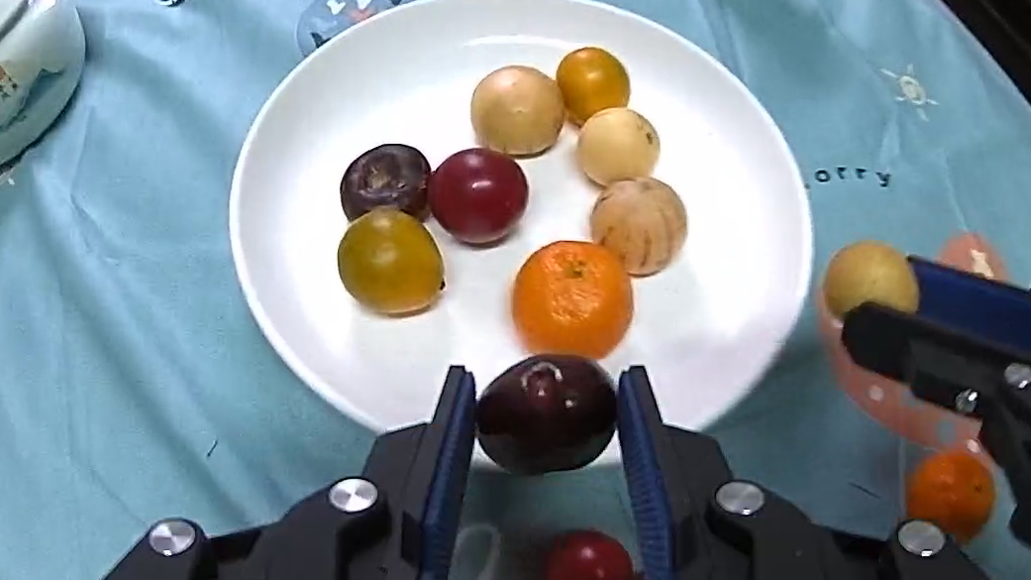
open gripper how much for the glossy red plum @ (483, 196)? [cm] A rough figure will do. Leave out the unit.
4
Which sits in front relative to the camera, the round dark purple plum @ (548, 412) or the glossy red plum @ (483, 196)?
round dark purple plum
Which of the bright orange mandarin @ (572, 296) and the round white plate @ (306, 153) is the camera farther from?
round white plate
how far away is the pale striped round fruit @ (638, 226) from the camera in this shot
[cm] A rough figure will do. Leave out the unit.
24
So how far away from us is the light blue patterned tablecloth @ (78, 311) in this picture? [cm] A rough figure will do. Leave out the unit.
22
